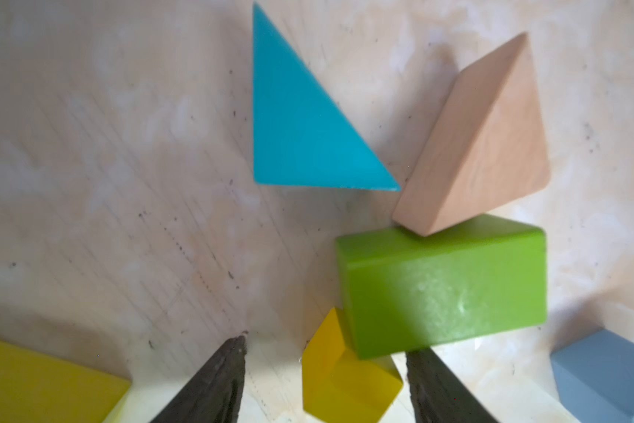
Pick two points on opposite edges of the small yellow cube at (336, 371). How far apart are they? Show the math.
True span ~ 3.4 cm
Endpoints: (305, 349), (387, 408)
Span in pixels = sqrt((387 - 305)**2 + (408 - 349)**2) = 101 px
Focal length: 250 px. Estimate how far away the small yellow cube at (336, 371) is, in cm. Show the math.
Distance = focal length * true span / span in pixels = 250 * 3.4 / 101 = 8.4 cm
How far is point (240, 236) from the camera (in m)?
0.093
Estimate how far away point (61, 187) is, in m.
0.085
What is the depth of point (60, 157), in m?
0.083
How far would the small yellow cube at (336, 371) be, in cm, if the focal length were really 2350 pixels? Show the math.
Distance = focal length * true span / span in pixels = 2350 * 3.4 / 101 = 79.1 cm
